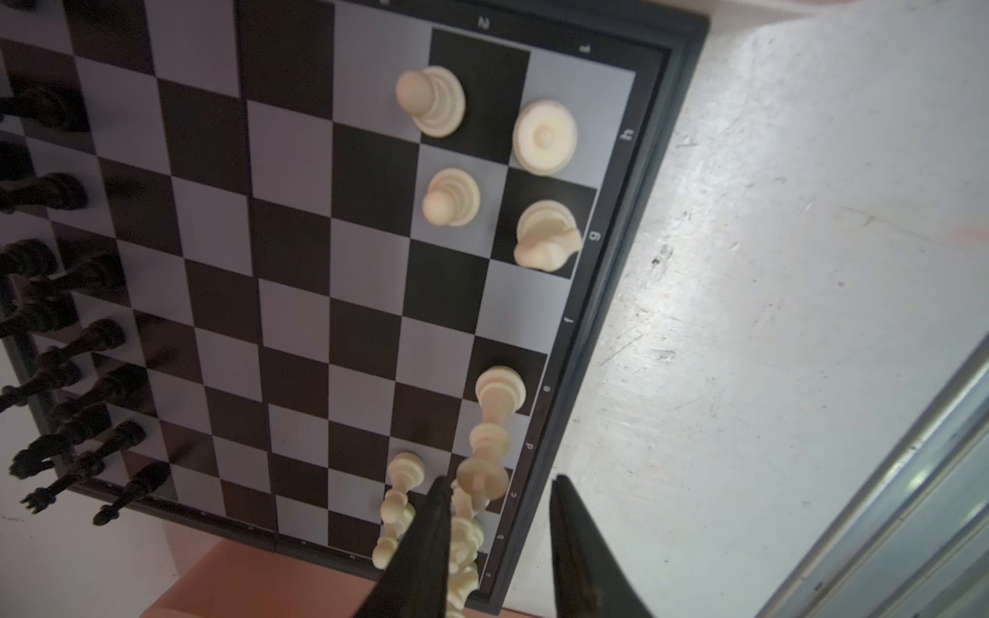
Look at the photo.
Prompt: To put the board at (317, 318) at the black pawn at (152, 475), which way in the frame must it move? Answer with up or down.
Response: down

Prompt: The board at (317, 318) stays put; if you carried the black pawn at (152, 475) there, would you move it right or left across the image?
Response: right

